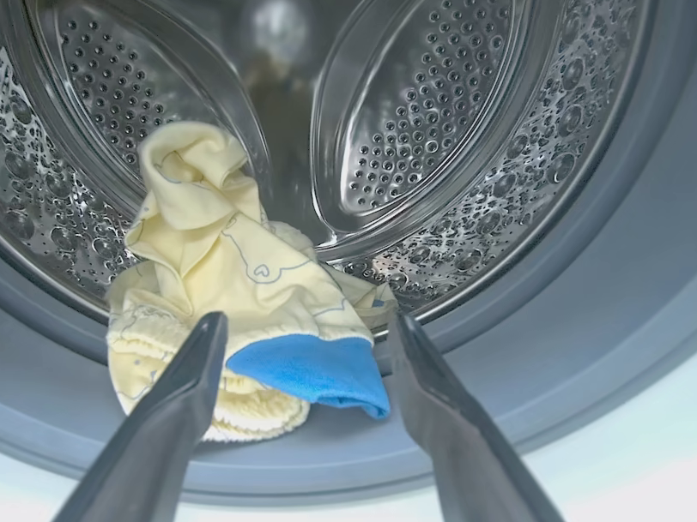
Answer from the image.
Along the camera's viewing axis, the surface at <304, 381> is 0.179m out.
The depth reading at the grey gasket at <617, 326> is 0.148m.
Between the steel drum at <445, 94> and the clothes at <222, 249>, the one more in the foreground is the clothes.
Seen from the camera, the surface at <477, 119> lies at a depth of 0.451m.
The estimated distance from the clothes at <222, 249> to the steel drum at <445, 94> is 0.296m.
